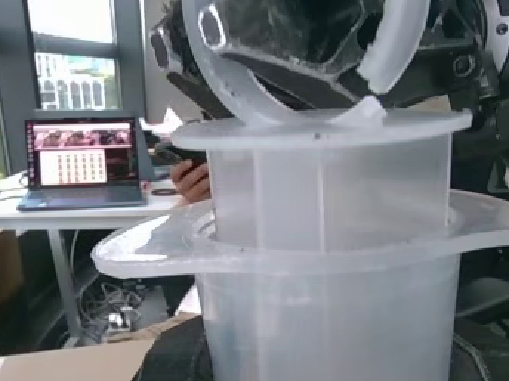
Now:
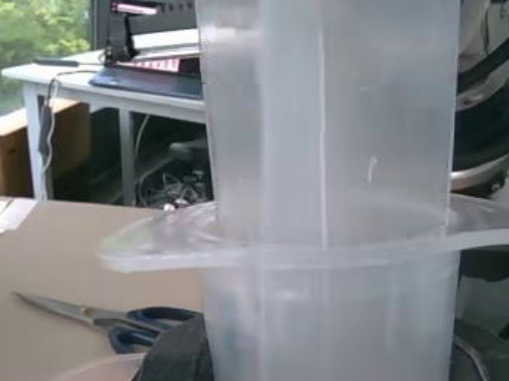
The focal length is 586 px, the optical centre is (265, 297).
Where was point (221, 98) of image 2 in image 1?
moved
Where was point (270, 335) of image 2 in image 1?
moved
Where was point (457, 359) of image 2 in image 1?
on the gripper
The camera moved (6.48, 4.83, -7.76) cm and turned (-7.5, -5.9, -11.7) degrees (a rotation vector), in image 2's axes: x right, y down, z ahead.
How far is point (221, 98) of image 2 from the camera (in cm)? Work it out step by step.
Same point in image 1: it moved, so can't triangulate
Estimated depth ≈ 7.5 cm
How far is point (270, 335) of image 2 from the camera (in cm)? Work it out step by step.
Same point in image 1: it moved, so can't triangulate
Estimated depth ≈ 7.5 cm
